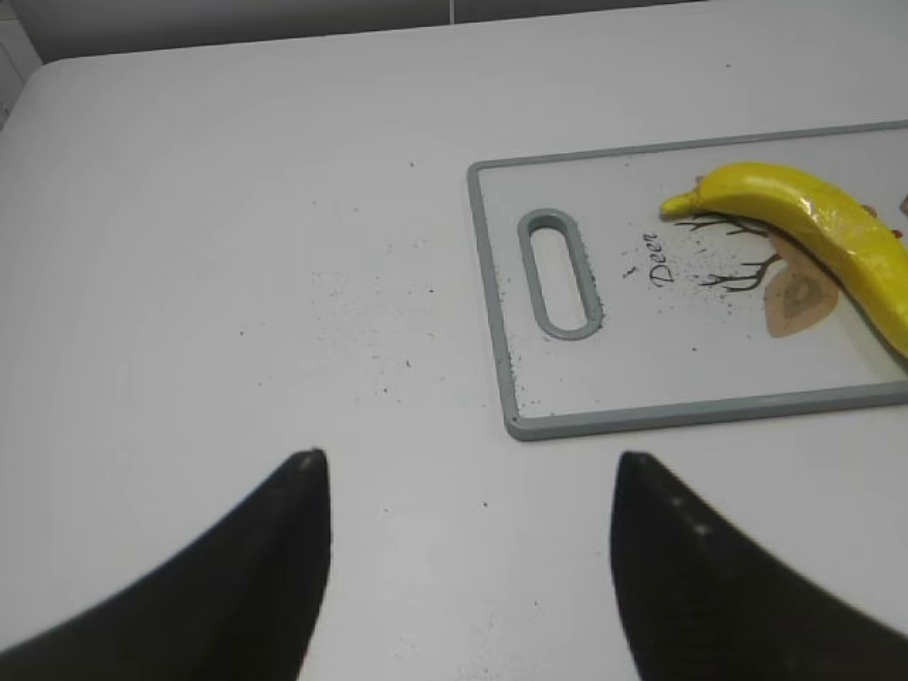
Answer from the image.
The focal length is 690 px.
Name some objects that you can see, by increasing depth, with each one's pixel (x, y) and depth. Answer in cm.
yellow banana: [857, 247]; 40.7 cm
white cutting board: [684, 336]; 40.7 cm

